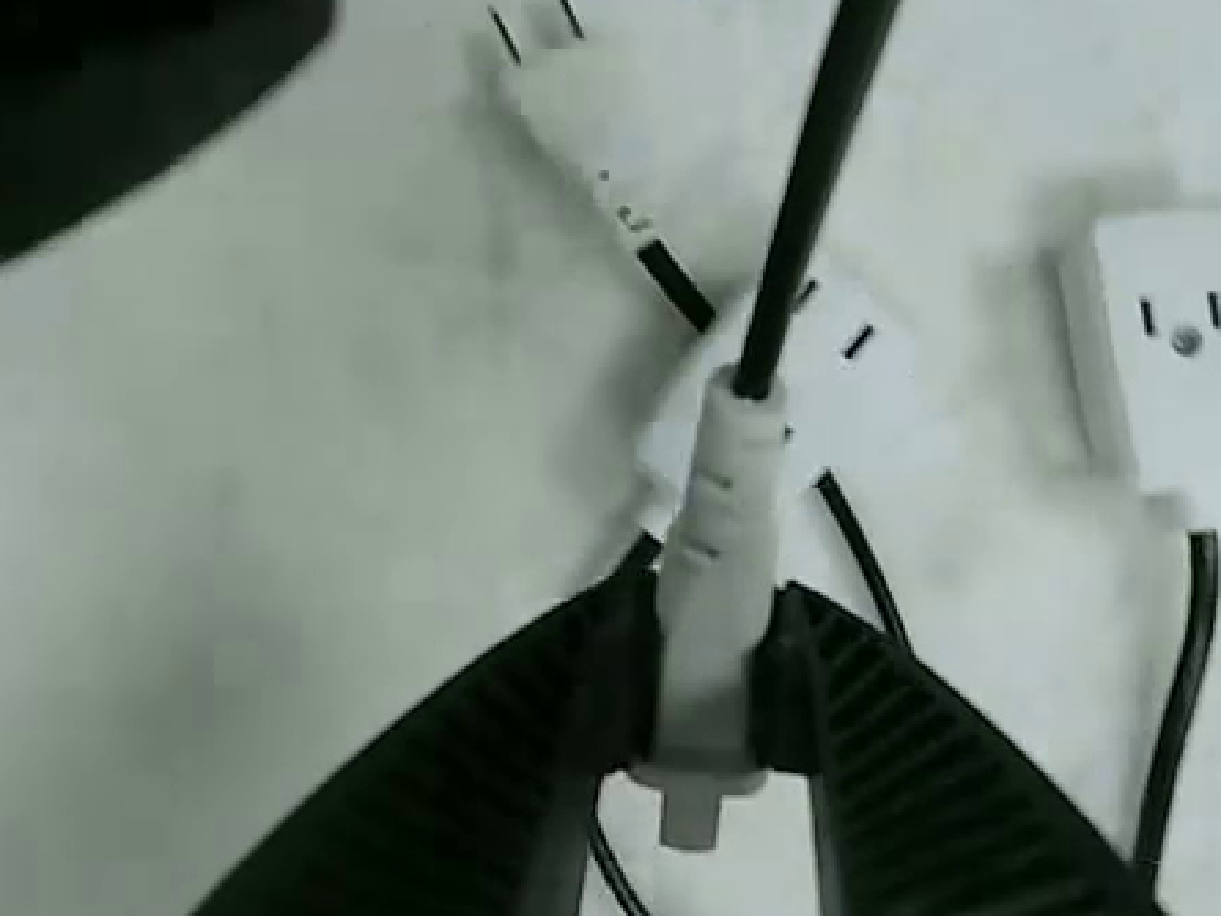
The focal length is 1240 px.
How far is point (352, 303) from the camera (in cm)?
23.4
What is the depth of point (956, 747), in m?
0.104
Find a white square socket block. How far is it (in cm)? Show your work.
Pixel: (1159, 314)
Edge pixels: (1142, 216), (1187, 497)
Apparent size = √((1187 − 1142)² + (497 − 216)²) = 285 px
Real size ≈ 4.9 cm
Distance from the camera = focal length × real size / apparent size = 1240 × 4.9 / 285 = 21.3 cm
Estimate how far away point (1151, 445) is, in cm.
21.2
